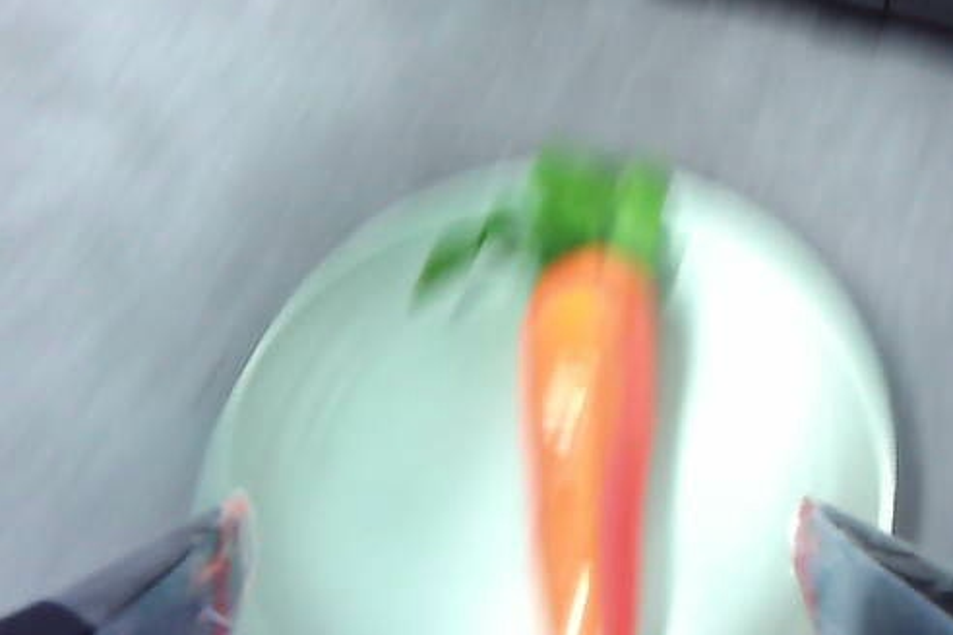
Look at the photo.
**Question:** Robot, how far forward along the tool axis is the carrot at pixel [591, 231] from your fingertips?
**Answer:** 145 mm

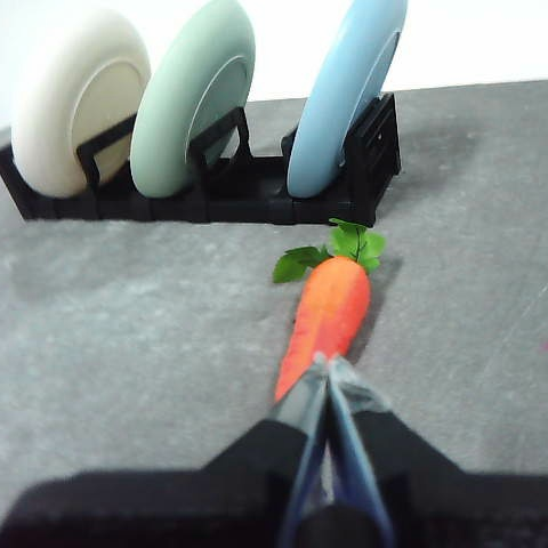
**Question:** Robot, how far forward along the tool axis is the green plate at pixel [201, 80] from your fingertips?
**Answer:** 325 mm

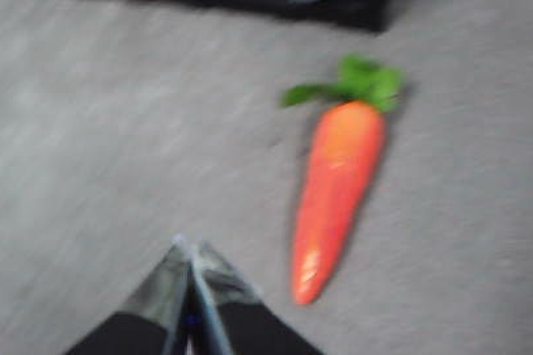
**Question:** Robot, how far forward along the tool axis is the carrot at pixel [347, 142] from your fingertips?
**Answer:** 248 mm

